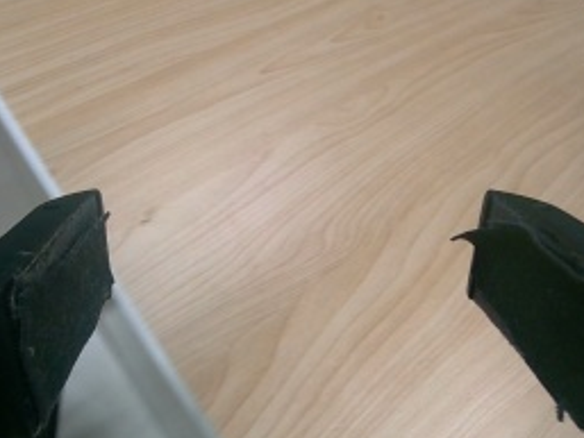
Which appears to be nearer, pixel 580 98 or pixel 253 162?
pixel 253 162

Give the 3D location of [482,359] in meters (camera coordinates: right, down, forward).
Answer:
(0.116, 0.087, 0.308)

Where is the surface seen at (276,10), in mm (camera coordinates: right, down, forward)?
(-15, -181, 430)

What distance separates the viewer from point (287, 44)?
0.41m

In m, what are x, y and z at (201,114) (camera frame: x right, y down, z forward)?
(-0.066, -0.076, 0.356)

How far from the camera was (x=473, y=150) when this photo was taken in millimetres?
394

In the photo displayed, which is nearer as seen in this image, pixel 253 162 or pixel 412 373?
pixel 412 373

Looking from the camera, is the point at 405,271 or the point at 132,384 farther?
the point at 405,271

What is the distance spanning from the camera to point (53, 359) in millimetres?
77

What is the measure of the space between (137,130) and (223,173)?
6.8cm

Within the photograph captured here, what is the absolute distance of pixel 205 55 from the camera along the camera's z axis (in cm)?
38.5

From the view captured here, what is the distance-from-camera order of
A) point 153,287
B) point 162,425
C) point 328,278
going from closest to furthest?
point 162,425 → point 153,287 → point 328,278

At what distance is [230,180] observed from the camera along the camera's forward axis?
1.093 ft

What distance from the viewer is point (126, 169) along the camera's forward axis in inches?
12.60

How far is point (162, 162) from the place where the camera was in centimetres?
32.9

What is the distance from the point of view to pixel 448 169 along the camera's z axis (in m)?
0.38

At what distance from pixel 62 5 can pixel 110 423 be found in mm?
319

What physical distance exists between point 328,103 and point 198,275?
17.6cm

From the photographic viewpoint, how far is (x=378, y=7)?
459mm

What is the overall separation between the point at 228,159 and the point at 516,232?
0.27 m

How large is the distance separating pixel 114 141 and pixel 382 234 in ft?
0.63

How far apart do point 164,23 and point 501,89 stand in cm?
28.9

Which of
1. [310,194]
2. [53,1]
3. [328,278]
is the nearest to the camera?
[328,278]
